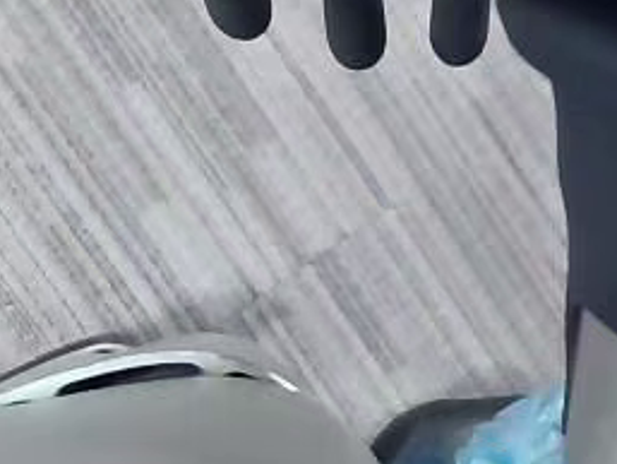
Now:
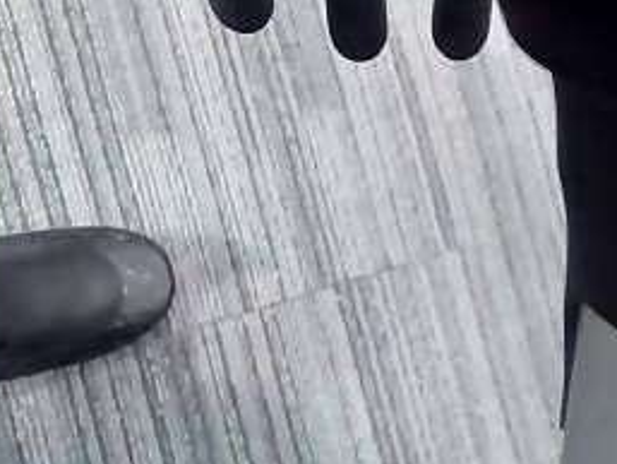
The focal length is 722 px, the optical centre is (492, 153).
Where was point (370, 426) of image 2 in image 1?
[365, 346]
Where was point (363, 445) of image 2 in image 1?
[363, 357]
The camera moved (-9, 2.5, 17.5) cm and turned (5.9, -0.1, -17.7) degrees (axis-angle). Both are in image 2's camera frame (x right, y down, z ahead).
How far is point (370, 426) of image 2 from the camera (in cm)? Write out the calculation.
In image 1: (365, 346)
Lens distortion: small
Without the rotation = (365, 346) rotated by (-5.9, 0.1, 17.7) degrees = (297, 377)
Shift in x = 297 - 370 = -73 px
Pixels from centre = 297 - 492 = -195 px
Depth = (focal length × move right - pixels from centre × move ahead) / shift = (722 × (-9) - (-195) × 17.5) / (-73) = (-6498 - (-3412.5)) / (-73) = -3085.5 / (-73) = 42.3 cm
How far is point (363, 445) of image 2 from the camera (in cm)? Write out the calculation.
In image 1: (363, 357)
Lens distortion: small
Without the rotation = (363, 357) rotated by (-5.9, 0.1, 17.7) degrees = (291, 388)
Shift in x = 291 - 363 = -72 px
Pixels from centre = 291 - 492 = -201 px
Depth = (focal length × move right - pixels from centre × move ahead) / shift = (722 × (-9) - (-201) × 17.5) / (-72) = (-6498 - (-3517.5)) / (-72) = -2980.5 / (-72) = 41.4 cm
